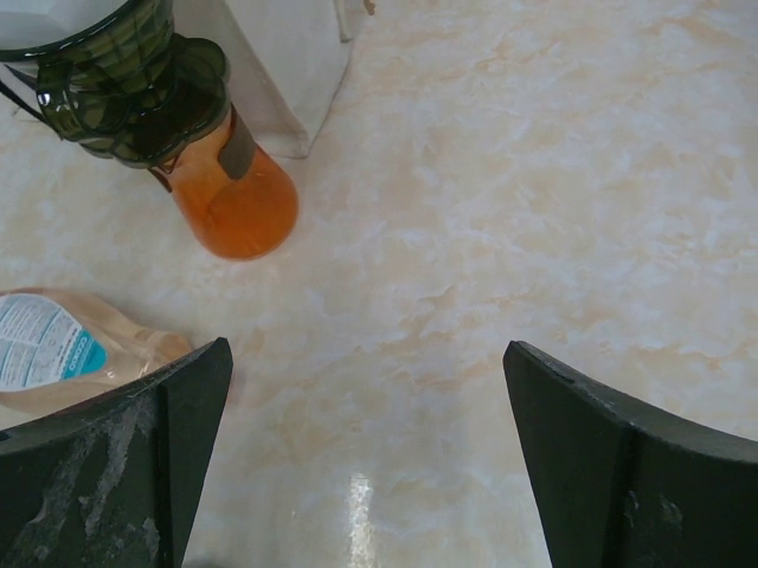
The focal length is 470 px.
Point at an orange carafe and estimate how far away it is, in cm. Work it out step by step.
Location: (235, 198)
Edges: (191, 226), (275, 162)
Size in the image = sqrt((275 - 191)^2 + (226 - 162)^2) = 106 px
Actual size: about 7.7 cm
Distance from the camera = focal length * actual size / size in the image = 470 * 7.7 / 106 = 34.1 cm
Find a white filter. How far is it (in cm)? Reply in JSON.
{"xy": [30, 23], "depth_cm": 17.2}
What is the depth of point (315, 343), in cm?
33.6
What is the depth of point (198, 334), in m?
0.35
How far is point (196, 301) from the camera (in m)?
0.36
